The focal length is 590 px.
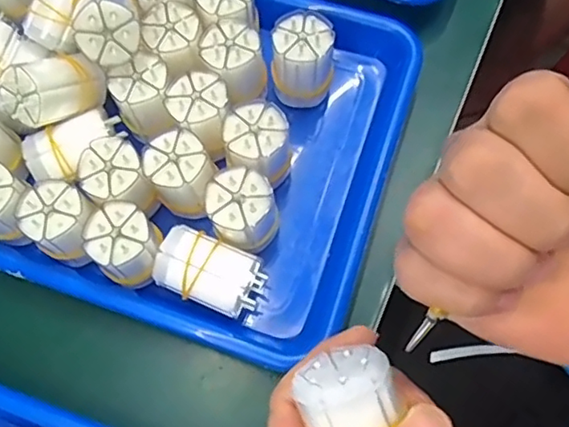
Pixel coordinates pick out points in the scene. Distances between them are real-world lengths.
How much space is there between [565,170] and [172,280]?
23.5 centimetres

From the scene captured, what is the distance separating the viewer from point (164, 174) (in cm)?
33.9

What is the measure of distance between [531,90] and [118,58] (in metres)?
0.252

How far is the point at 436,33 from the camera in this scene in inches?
17.19

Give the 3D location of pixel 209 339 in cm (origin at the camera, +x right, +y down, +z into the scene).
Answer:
(-4.4, 7.4, 34.4)

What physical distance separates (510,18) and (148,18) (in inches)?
39.26

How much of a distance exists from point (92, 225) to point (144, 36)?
0.129 m

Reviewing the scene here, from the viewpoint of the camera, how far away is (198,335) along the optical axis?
0.345 metres

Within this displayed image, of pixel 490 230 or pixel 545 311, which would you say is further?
pixel 545 311

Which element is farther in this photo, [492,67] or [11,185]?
[492,67]

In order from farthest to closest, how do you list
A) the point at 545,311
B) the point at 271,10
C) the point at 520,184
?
the point at 271,10, the point at 545,311, the point at 520,184

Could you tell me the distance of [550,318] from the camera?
0.206m

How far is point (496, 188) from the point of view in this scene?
6.85 inches

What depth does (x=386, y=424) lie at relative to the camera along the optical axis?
0.710 ft

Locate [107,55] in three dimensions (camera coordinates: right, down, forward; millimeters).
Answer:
(-105, -94, 347)

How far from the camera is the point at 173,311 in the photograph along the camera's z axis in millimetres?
352

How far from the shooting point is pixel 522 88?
0.560 ft

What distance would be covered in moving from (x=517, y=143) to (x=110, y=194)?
0.236 metres

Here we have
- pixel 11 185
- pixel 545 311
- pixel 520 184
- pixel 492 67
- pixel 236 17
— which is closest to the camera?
pixel 520 184

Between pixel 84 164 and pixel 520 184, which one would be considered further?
pixel 84 164

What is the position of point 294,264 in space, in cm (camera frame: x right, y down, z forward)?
(0.7, 3.3, 38.2)

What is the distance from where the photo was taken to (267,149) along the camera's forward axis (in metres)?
0.343

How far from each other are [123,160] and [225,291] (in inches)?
3.85
